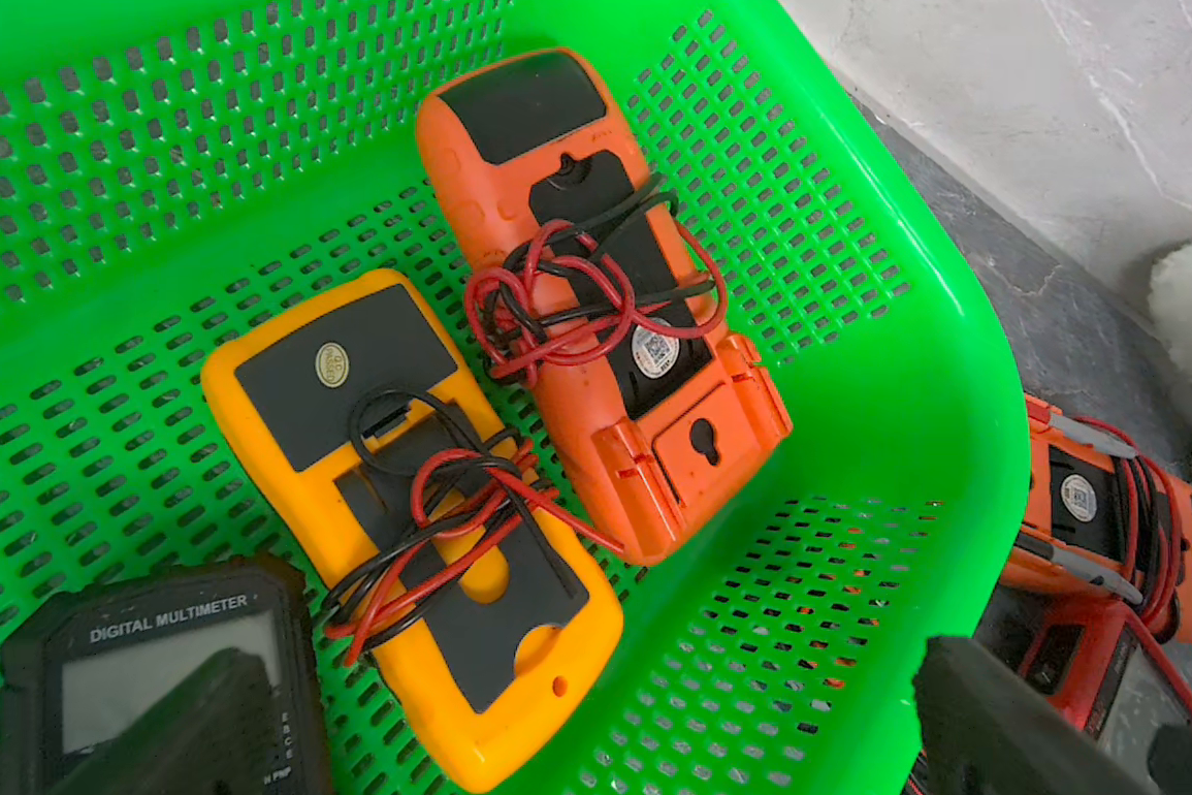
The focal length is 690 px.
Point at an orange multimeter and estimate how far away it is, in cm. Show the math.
Position in the image: (654, 391)
Edges: (456, 80), (719, 509)
Apparent size = √((719 - 456)² + (509 - 80)²) = 503 px
True size ≈ 16.5 cm
Distance from the camera = focal length · true size / apparent size = 690 · 16.5 / 503 = 22.6 cm
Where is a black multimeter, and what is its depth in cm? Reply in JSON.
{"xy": [110, 645], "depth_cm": 15.9}
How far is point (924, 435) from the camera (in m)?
0.252
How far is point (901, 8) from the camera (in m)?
0.418
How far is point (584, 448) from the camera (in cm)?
23.1
